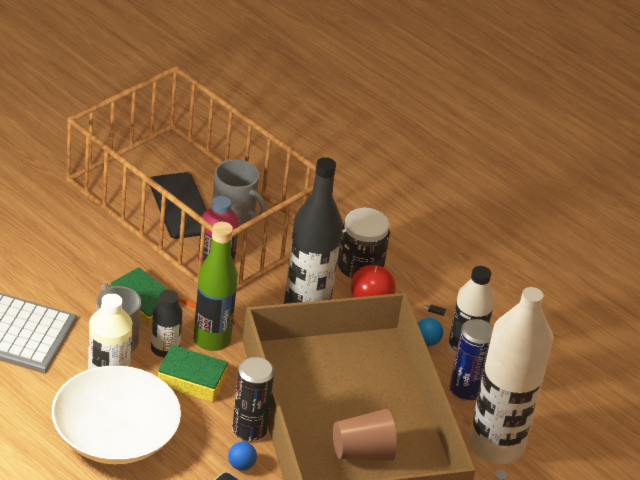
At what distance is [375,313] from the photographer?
3075 millimetres

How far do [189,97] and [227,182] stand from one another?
11.32 inches

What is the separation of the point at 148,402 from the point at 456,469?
47.3 centimetres

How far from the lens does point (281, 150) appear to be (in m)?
3.43

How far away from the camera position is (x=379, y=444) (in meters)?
2.84

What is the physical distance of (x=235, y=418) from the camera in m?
2.88

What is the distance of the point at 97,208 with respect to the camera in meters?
3.26

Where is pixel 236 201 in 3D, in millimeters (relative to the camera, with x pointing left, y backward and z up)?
(140, -3230, 65)

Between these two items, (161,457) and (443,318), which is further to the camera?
(443,318)

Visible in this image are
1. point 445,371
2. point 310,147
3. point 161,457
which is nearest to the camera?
point 161,457

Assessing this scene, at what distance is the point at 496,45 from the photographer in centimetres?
374.2

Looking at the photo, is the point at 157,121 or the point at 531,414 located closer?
the point at 531,414

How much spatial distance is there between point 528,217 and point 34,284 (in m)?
0.87

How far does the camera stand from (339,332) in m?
3.08

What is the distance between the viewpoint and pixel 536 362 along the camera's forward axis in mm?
2777

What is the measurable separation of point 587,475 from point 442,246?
1.766 ft

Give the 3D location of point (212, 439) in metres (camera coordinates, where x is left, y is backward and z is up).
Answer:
(0.161, -2.890, -0.299)
